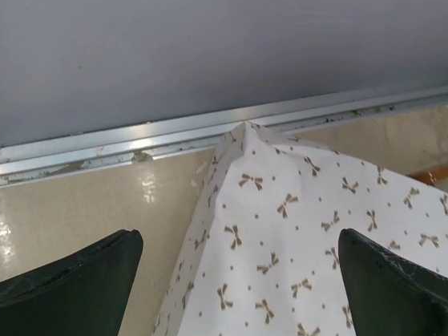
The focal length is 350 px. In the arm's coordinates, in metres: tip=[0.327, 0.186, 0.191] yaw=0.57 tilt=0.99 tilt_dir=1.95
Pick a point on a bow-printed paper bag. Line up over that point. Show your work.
Bow-printed paper bag: pixel (256, 313)
Going straight down, the gripper lands at: (204, 230)
Error right in the image ≈ 0.040 m
Error up in the image ≈ -0.060 m
Image right, in the arm's axes = (cos(yaw), sin(yaw)) = (cos(0.57), sin(0.57)) = (0.842, 0.540)
Image up, in the arm's axes = (-sin(yaw), cos(yaw)) = (-0.540, 0.842)
Move = error right × image right + error up × image up = 0.040 × (0.842, 0.540) + (-0.060) × (-0.540, 0.842) = (0.066, -0.029) m
Goal = tip + move = (0.327, 0.186) + (0.066, -0.029) = (0.393, 0.157) m
Distance to move = √(0.066² + (-0.029)²) = 0.072 m
Already lined up (within 0.02 m)? 0.072 ≥ 0.02, so no
